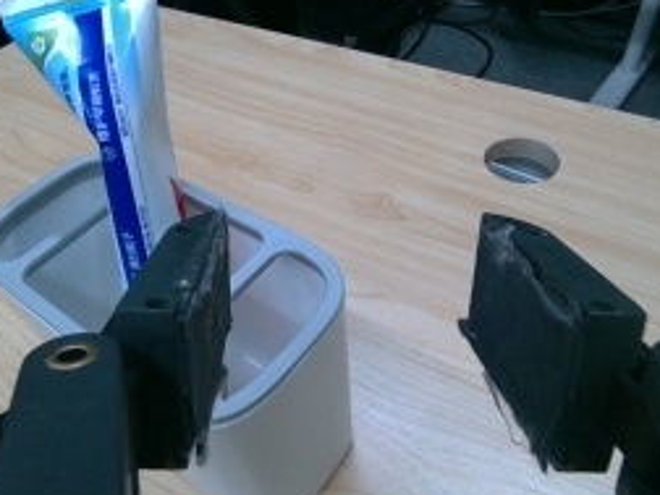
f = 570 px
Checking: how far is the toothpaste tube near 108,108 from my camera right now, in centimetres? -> ~18.0 cm
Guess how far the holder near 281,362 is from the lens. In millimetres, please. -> ~171 mm
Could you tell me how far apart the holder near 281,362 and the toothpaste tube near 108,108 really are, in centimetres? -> ~9.8 cm
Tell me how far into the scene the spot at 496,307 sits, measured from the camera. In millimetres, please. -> ~97 mm
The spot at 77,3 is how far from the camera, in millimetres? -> ~181 mm
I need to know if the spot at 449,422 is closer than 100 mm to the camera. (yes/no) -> No
